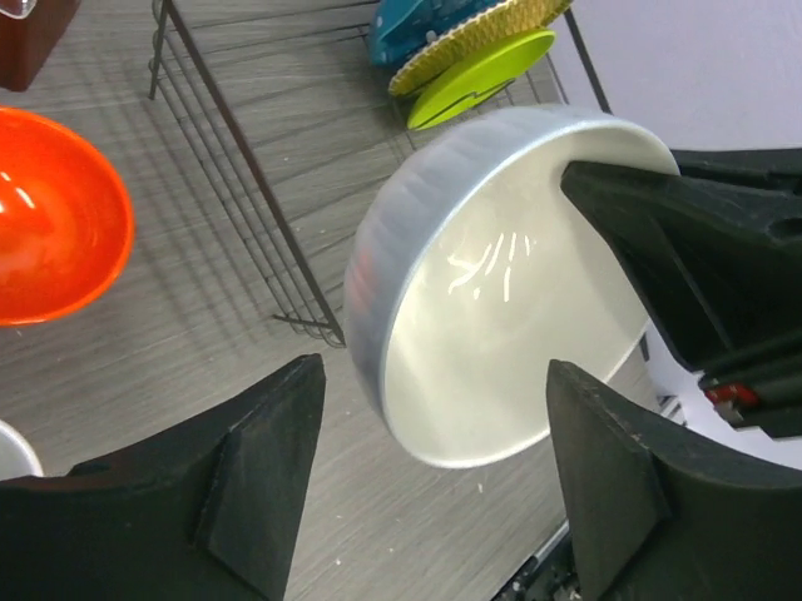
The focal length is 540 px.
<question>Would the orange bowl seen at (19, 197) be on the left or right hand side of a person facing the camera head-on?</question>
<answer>Right</answer>
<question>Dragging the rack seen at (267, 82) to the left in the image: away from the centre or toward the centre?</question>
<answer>Away from the centre</answer>
